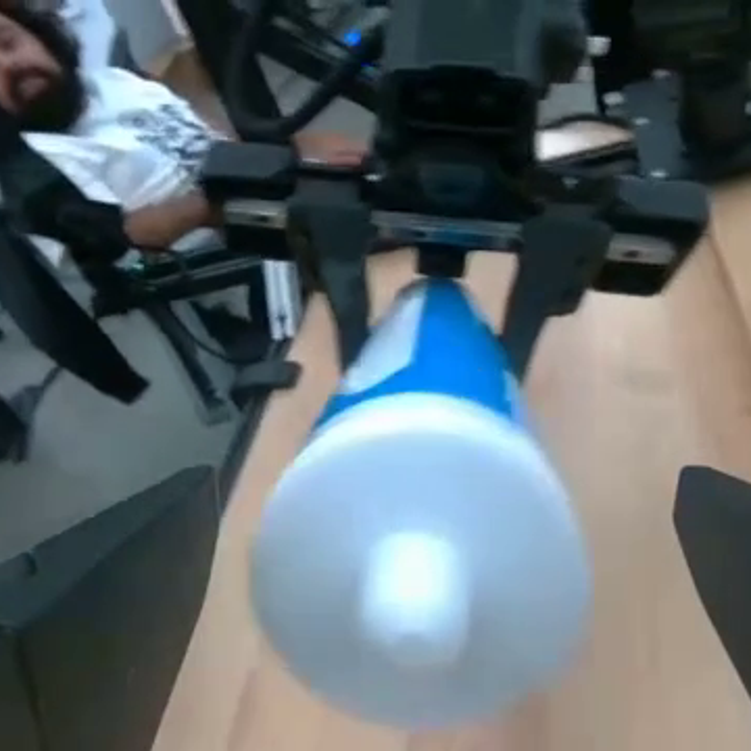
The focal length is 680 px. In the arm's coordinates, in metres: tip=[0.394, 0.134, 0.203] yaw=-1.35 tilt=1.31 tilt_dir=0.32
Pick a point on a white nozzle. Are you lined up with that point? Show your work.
White nozzle: pixel (416, 587)
Where the gripper would land if lowered vertically: (451, 494)
Gap right in the picture ~ -0.004 m
Gap up in the picture ~ -0.023 m
Picture right, in the arm's axes = (cos(yaw), sin(yaw)) = (cos(-1.35), sin(-1.35)) = (0.219, -0.976)
Picture up, in the arm's axes = (-sin(yaw), cos(yaw)) = (0.976, 0.219)
Move = gap right * picture right + gap up * picture up = -0.004 * (0.219, -0.976) + (-0.023) * (0.976, 0.219) = (-0.023, -0.001) m
New position = tip + move = (0.394, 0.134) + (-0.023, -0.001) = (0.371, 0.133) m
Length of the move = sqrt((-0.023)**2 + (-0.001)**2) = 0.023 m
Lined up (within 0.02 m)? 0.023 >= 0.02, so no
